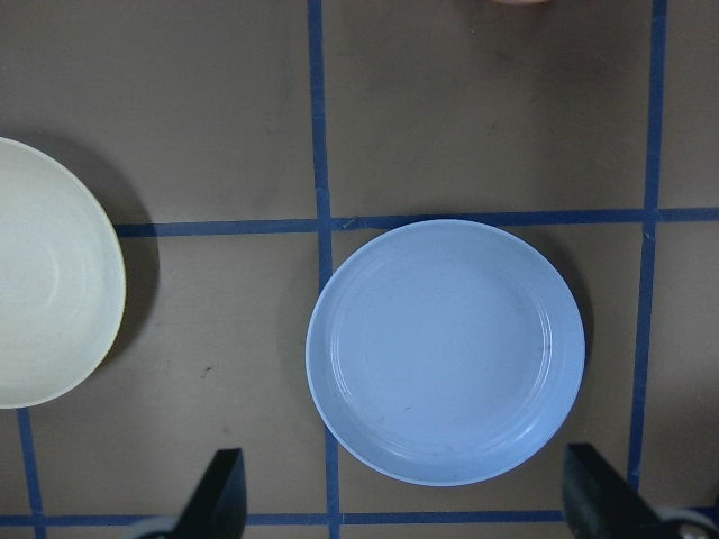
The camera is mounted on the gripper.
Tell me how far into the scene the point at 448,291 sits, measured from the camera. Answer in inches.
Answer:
15.4 in
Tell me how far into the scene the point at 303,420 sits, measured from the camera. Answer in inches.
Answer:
16.4 in
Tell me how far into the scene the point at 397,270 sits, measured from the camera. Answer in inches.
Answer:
15.2 in
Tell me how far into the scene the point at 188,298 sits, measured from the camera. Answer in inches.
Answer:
15.8 in
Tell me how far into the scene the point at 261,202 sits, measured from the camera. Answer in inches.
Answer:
15.3 in
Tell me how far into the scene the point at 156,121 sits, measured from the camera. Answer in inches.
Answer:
15.0 in
